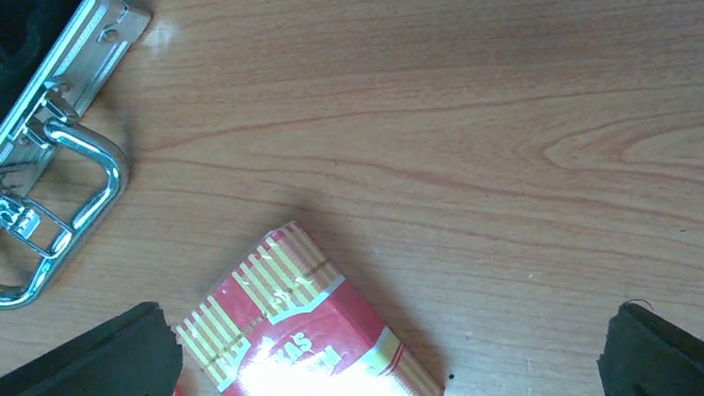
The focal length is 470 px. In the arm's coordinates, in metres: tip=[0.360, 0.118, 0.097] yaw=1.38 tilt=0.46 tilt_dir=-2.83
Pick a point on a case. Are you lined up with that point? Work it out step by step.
Case: pixel (69, 20)
Spot straight below the gripper: (440, 240)
Offset right in the picture ≈ -0.138 m
Offset up in the picture ≈ 0.083 m
Picture right, in the arm's axes = (cos(yaw), sin(yaw)) = (cos(1.38), sin(1.38)) = (0.190, 0.982)
Picture up, in the arm's axes = (-sin(yaw), cos(yaw)) = (-0.982, 0.190)
Move = offset right * picture right + offset up * picture up = -0.138 * (0.190, 0.982) + 0.083 * (-0.982, 0.190) = (-0.108, -0.120) m
New position = tip + move = (0.360, 0.118) + (-0.108, -0.120) = (0.252, -0.002) m
Distance to move = sqrt((-0.108)^2 + (-0.120)^2) = 0.161 m
Lined up (within 0.02 m)? 0.161 >= 0.02, so no
